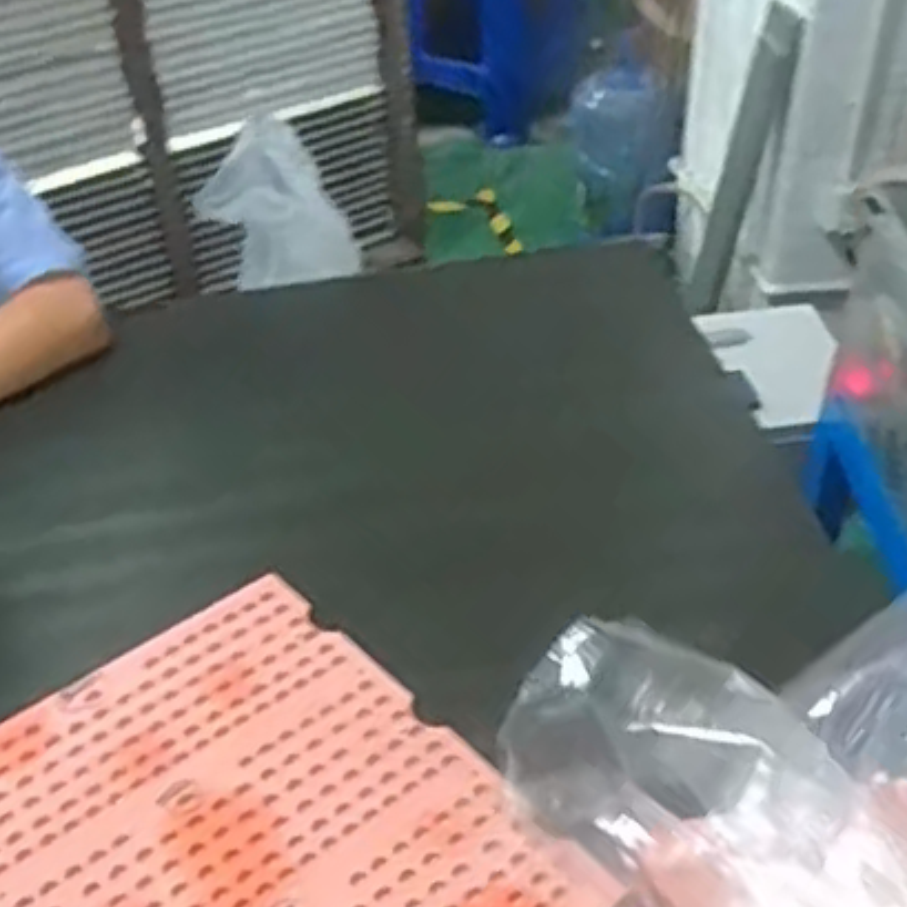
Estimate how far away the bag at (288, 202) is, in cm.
135.5
